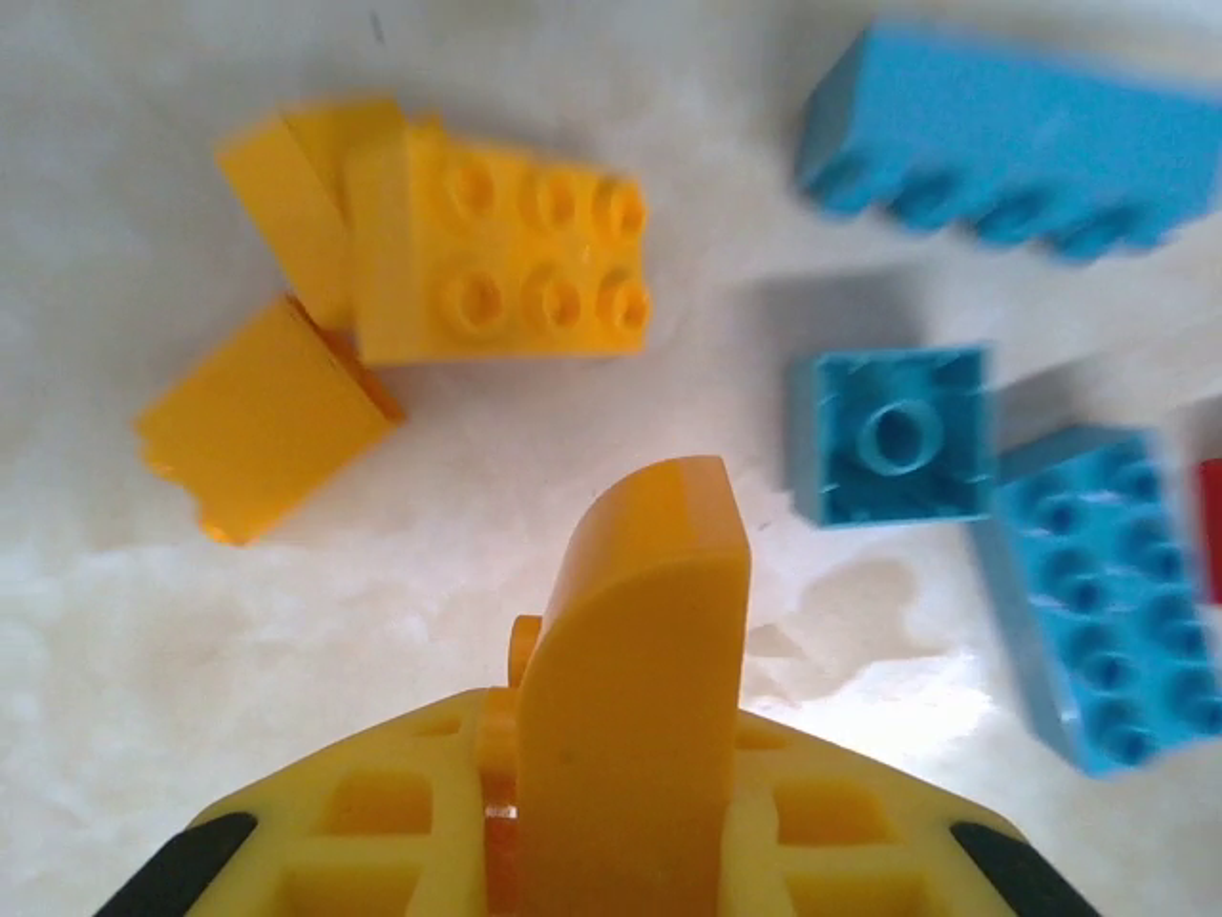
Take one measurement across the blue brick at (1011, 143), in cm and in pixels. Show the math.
Real span ≈ 3.5 cm
Endpoints: (990, 244), (1031, 51)
Apparent span = √((1031 − 990)² + (244 − 51)²) = 197 px
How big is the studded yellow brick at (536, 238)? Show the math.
Real span ≈ 4.9 cm
Endpoints: (354, 246), (642, 234)
Apparent span = √((642 − 354)² + (246 − 234)²) = 288 px
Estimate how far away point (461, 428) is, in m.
0.154
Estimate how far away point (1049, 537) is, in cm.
13.7
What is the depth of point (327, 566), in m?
0.158
